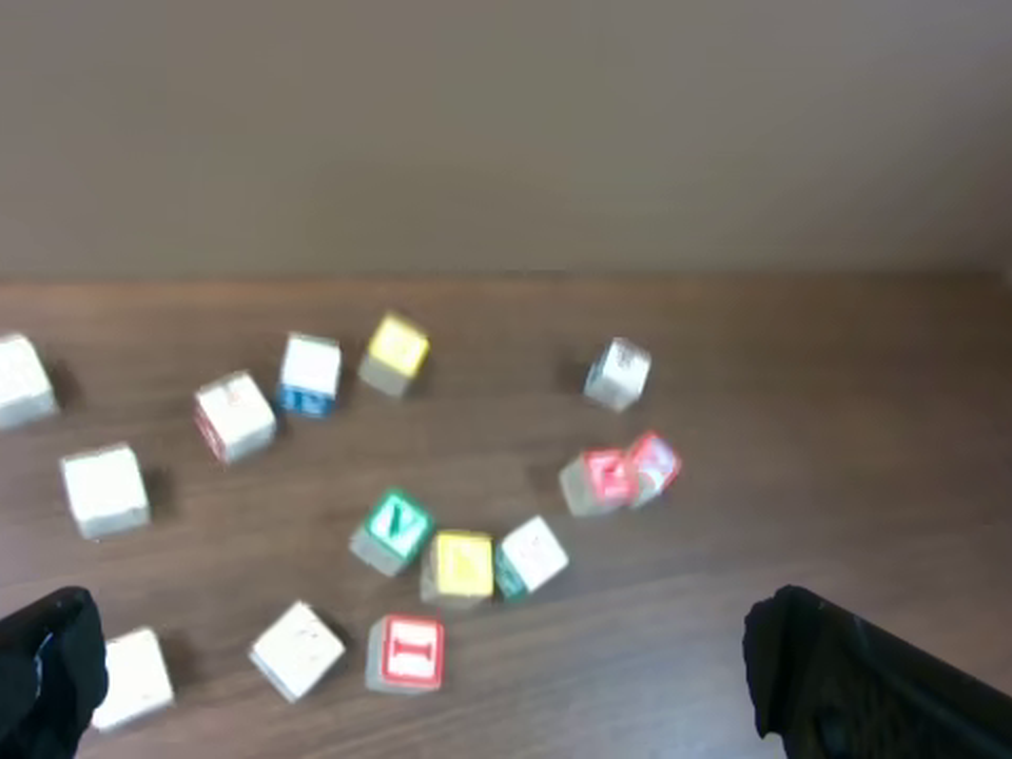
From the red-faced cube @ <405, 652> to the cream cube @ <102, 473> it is 7 inches.
